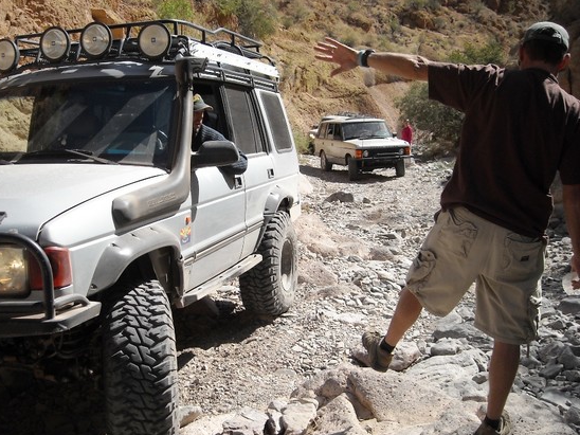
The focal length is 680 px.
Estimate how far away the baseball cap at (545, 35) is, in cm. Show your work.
Opposite edges: (525, 30), (569, 39)
Physical size parallel to the image plane ≈ 18.5 cm
Size in pixels = √((569 - 525)² + (39 - 30)²) = 45 px
Distance from the camera = focal length × physical size / size in pixels = 680 × 18.5 / 45 = 279.6 cm
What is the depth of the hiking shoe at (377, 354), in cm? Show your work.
Opposite edges: (370, 331), (385, 371)
Physical size parallel to the image plane ≈ 20.9 cm
Size in pixels = √((385 - 370)² + (371 - 331)²) = 43 px
Distance from the camera = focal length × physical size / size in pixels = 680 × 20.9 / 43 = 330.5 cm
